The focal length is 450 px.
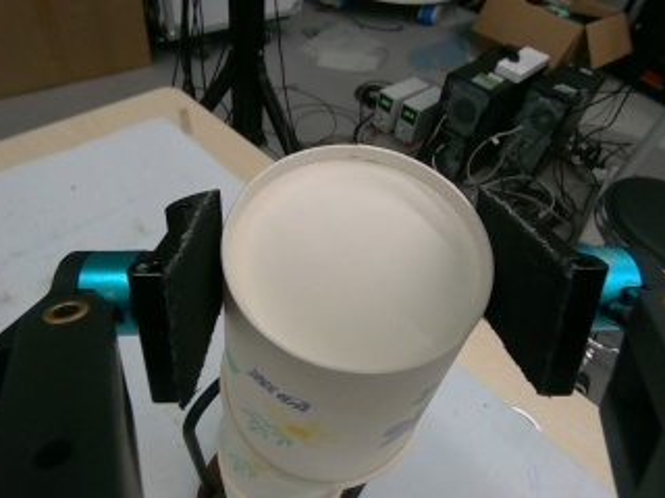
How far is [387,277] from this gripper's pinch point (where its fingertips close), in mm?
23

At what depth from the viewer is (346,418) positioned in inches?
3.63

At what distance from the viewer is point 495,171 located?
162.8 centimetres

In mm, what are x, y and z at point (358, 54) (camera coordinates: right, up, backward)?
(130, 986, -2294)

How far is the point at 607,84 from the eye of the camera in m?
2.292

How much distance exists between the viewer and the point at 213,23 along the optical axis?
1.983 m

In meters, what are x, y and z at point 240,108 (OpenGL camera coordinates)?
(-0.306, 0.463, -1.477)

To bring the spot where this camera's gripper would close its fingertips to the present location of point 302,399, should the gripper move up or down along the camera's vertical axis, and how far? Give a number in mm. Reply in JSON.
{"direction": "down", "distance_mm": 24}

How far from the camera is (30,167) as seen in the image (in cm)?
49.9

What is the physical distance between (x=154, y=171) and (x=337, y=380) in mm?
500

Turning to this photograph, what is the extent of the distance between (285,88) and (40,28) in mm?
951

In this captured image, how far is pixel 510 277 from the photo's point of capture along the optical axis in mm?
93

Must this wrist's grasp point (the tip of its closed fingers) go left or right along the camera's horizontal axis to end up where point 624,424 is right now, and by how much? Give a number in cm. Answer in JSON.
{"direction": "right", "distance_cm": 4.2}

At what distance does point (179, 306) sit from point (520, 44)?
8.470ft

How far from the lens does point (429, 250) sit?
94mm

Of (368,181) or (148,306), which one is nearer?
(148,306)

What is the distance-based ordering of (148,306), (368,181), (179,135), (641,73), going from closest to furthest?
(148,306)
(368,181)
(179,135)
(641,73)

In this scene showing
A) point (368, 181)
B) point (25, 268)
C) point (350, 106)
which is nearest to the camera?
point (368, 181)

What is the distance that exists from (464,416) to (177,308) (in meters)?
0.345

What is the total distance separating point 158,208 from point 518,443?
16.01 inches

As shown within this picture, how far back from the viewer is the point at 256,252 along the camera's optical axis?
0.091 m

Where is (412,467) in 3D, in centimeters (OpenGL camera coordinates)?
(5.9, -16.3, -33.7)

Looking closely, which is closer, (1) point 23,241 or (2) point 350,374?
(2) point 350,374

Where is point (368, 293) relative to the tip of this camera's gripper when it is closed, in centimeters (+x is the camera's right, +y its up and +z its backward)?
(0.4, -0.2, 2.4)

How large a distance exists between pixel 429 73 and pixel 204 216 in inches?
93.12

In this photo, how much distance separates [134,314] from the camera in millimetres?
76

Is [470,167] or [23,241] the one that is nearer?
[23,241]
